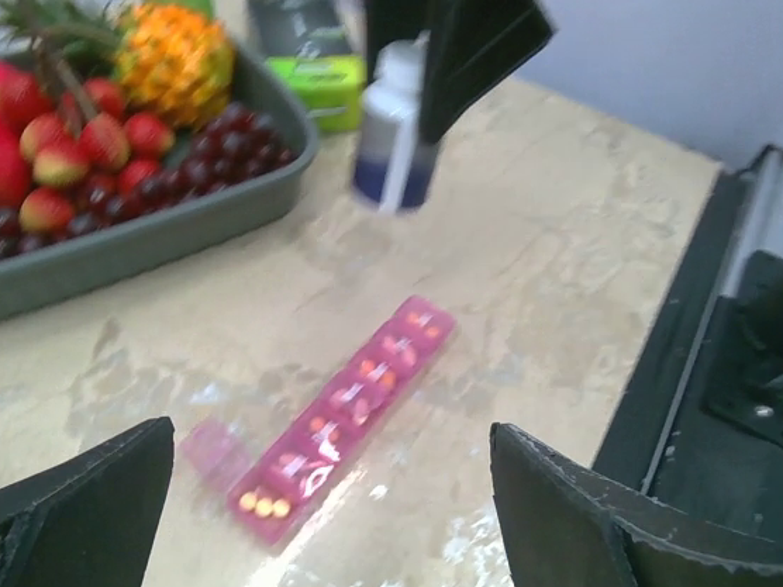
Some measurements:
How far does the arm still need to advance before the fingertips are even with the fruit tray @ (126, 254)? 8.9 inches
How far in front of the tool tip does the small white bottle @ (396, 134) sit along the gripper's pointing direction, ignoring sideways offset? 7.9 inches
Is the small white bottle @ (396, 134) right of the gripper or left of it? right
If the gripper were to line up with the fruit tray @ (126, 254), would it shift left or right? left
